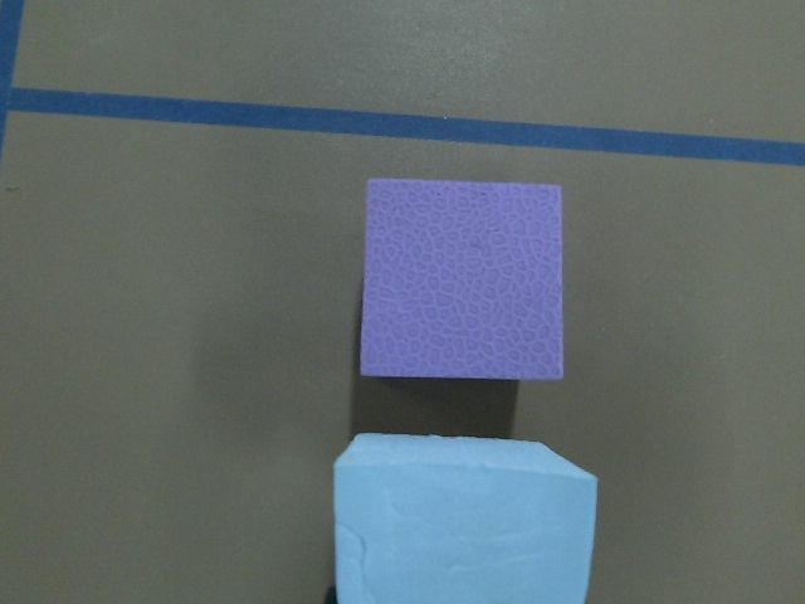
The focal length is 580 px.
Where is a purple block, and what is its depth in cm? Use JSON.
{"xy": [463, 279], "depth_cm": 17.7}
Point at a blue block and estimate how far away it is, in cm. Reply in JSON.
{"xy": [463, 520], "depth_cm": 13.6}
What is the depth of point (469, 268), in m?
0.177
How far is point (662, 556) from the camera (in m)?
0.227
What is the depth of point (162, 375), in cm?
23.0
